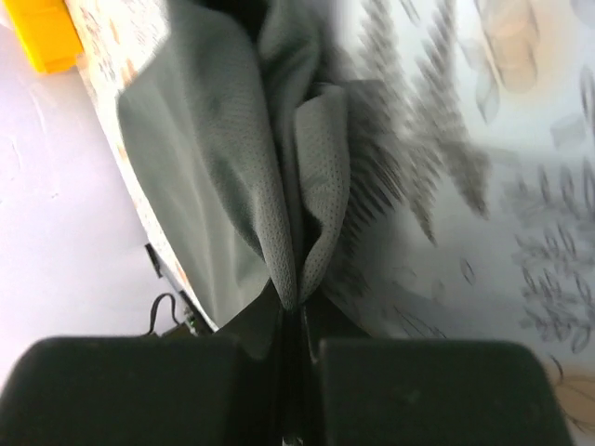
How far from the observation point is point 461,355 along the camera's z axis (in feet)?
0.11

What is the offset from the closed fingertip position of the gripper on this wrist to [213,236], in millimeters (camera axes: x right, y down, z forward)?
(-48, -14, 64)

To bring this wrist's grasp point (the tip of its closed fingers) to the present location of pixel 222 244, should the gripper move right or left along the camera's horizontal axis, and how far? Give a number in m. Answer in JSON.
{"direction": "left", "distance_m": 0.041}

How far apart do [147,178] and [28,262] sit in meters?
0.60

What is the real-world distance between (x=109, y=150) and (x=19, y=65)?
19.0 centimetres

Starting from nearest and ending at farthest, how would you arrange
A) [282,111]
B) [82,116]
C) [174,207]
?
[282,111]
[174,207]
[82,116]

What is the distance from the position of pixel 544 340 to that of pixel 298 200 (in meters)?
0.07

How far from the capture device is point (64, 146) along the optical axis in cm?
68.1

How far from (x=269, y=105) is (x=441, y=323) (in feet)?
0.28

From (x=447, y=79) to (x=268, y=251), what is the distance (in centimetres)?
6.4

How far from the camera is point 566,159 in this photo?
0.07m

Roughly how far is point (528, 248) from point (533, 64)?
0.125ft

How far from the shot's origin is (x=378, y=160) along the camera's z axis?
0.11 meters

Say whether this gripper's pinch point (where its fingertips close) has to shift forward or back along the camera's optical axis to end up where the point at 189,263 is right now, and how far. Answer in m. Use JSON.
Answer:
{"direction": "forward", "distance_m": 0.146}

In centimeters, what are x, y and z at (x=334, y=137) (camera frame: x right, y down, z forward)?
(1.0, -2.5, 10.1)

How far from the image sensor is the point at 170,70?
0.19 m

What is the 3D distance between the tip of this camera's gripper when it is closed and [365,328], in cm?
3.9

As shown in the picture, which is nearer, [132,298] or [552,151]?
[552,151]

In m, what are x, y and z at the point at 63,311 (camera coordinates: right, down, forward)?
(-0.499, 0.180, 0.771)

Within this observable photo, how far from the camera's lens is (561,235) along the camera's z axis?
73 mm

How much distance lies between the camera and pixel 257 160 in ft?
0.35

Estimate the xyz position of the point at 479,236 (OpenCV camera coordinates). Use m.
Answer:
(0.045, 0.002, 0.089)

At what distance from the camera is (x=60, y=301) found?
0.76m

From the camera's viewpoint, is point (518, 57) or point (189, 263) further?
point (189, 263)

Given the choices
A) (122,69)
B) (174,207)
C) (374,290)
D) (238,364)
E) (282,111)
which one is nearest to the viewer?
(238,364)

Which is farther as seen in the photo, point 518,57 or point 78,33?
point 78,33

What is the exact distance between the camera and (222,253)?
210 millimetres
